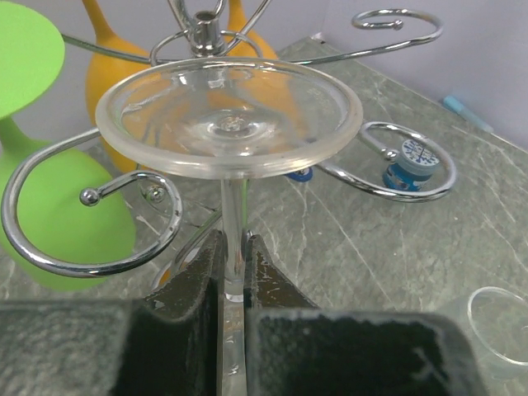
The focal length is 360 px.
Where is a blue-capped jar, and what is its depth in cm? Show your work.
Pixel: (408, 173)
Opposite edges: (399, 189), (424, 148)
Apparent span = sqrt((424 - 399)^2 + (189 - 148)^2) = 48 px
Real span: about 7.1 cm
Depth = focal length * real span / apparent span = 360 * 7.1 / 48 = 53.2 cm
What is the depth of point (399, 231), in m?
0.522
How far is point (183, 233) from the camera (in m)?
0.485
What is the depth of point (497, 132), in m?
0.729
